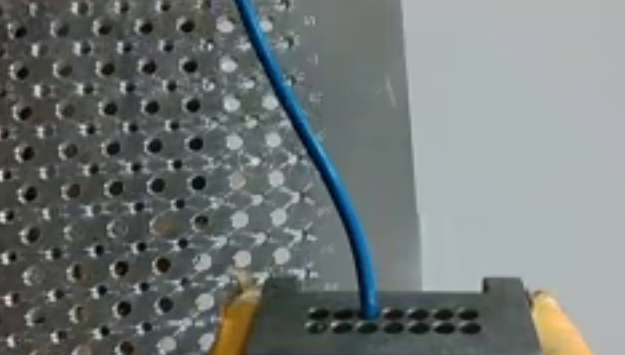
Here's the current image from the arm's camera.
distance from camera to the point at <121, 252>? 407 millimeters
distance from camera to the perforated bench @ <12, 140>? 407 millimeters
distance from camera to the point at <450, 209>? 428 millimeters
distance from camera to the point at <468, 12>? 436 millimeters
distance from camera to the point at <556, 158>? 436 millimeters
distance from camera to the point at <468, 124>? 432 millimeters
